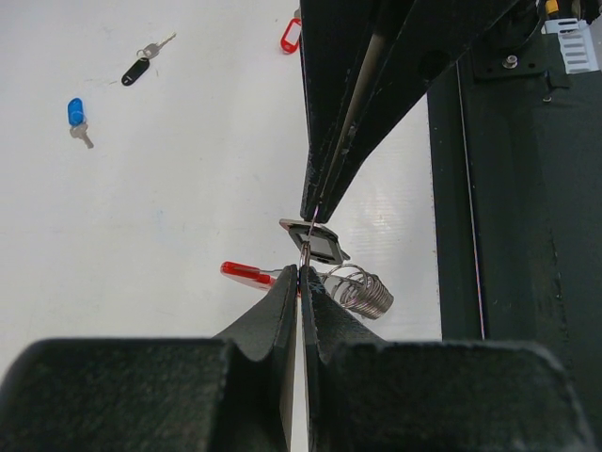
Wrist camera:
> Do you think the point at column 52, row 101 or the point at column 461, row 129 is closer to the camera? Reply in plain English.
Checking the point at column 52, row 101 against the point at column 461, row 129, the one with less depth is the point at column 461, row 129.
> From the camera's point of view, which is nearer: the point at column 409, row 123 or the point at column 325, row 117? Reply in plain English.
Of the two, the point at column 409, row 123 and the point at column 325, row 117, the one nearest the camera is the point at column 325, row 117.
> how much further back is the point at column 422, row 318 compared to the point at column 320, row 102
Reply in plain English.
The depth of the point at column 422, row 318 exceeds that of the point at column 320, row 102 by 21.6 cm.
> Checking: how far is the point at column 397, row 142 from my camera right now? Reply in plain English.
The point at column 397, row 142 has a depth from the camera of 38.8 cm.
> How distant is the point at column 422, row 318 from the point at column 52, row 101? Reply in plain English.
The real-world distance between the point at column 52, row 101 and the point at column 422, row 318 is approximately 56.9 cm.
